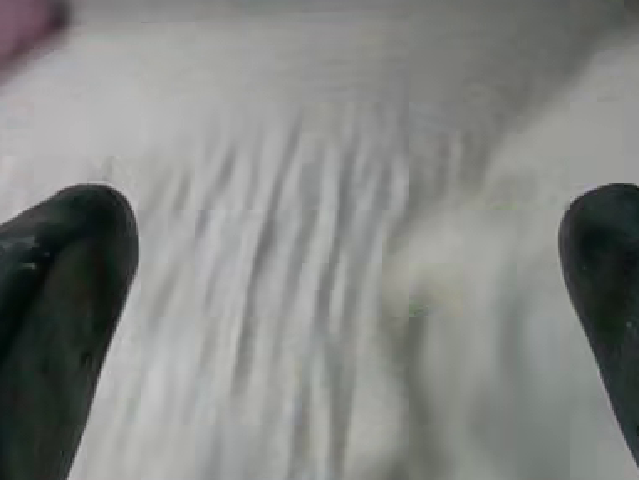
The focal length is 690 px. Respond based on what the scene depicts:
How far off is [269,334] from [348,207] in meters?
0.199

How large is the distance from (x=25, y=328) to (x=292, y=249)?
1.866 ft

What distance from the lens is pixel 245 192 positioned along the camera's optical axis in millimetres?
732

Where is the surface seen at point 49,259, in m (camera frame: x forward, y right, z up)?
(0.072, -0.028, -0.002)

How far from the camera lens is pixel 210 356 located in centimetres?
51.8

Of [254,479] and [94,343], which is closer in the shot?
[94,343]

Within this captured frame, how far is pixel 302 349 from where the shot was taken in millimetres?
519

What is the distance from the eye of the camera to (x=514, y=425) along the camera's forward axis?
0.376 metres

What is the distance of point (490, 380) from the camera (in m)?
0.381

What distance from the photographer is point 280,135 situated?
0.847 m

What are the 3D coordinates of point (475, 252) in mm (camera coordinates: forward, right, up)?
(403, 91, -7)

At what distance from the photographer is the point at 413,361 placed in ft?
1.385

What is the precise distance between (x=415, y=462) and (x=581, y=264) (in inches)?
13.39

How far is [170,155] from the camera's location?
0.825 metres

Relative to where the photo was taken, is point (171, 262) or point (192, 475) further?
point (171, 262)

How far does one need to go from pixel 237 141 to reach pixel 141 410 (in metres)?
0.433

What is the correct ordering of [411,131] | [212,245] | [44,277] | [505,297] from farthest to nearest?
1. [411,131]
2. [212,245]
3. [505,297]
4. [44,277]

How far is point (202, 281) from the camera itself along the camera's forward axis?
1.968 ft

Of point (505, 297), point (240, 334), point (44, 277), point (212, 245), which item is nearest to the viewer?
point (44, 277)

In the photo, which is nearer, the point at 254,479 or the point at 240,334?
the point at 254,479

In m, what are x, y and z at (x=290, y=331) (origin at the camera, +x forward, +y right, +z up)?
(0.536, -0.022, -0.070)

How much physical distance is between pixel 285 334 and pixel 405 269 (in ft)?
0.463

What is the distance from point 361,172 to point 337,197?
0.196ft
